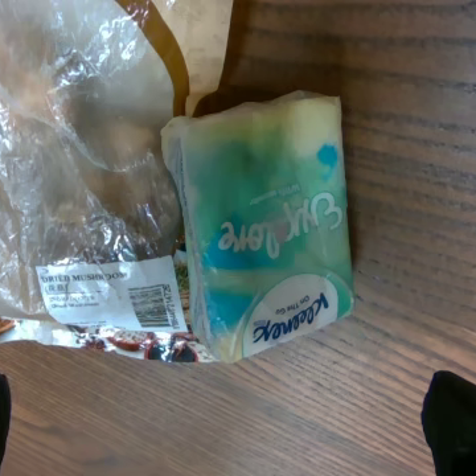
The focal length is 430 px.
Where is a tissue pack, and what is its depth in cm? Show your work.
Location: (270, 226)
Opposite edges: (248, 104), (285, 341)
Apparent span = √((285 - 248)² + (341 - 104)²) = 240 px
Physical span ≈ 7.3 cm
Distance = focal length · physical span / apparent span = 430 · 7.3 / 240 = 13.1 cm
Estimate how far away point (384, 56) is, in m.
0.13
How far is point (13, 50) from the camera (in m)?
0.12
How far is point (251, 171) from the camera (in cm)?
11.8
